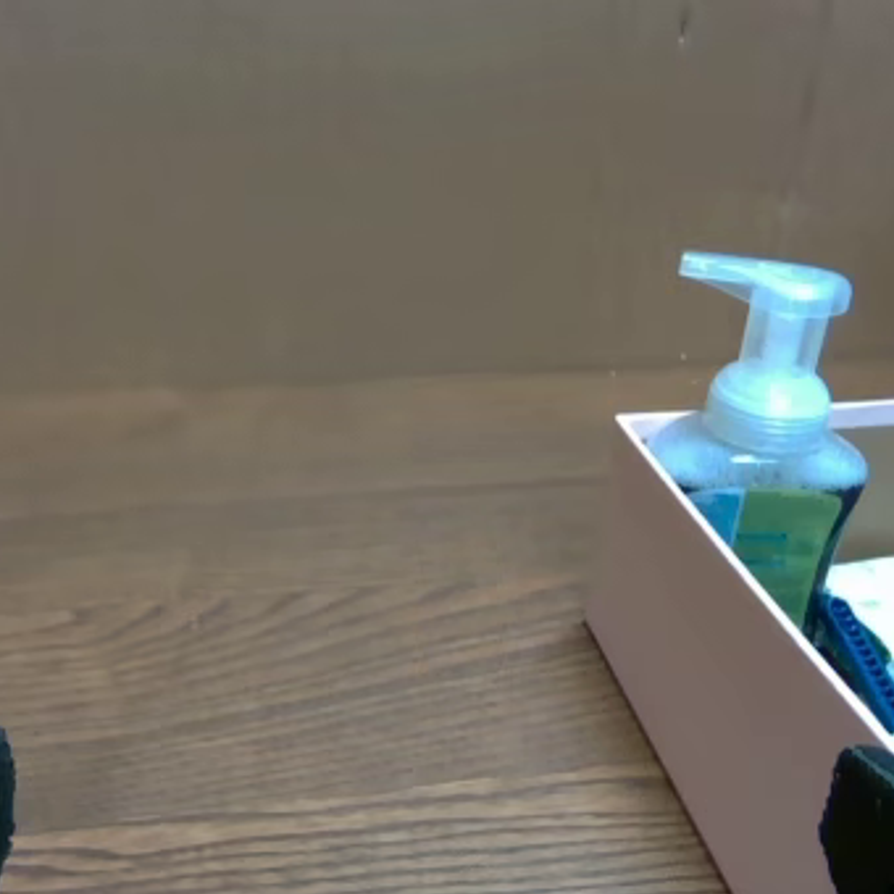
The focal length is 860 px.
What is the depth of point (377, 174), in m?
0.555
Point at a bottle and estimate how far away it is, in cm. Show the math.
Pixel: (771, 474)
Edge pixels: (673, 422), (859, 456)
Size in pixels = √((859 - 673)² + (456 - 422)²) = 189 px
Actual size ≈ 6.9 cm
Distance = focal length × actual size / size in pixels = 860 × 6.9 / 189 = 31.4 cm
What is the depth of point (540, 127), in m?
0.556
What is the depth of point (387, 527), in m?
0.455
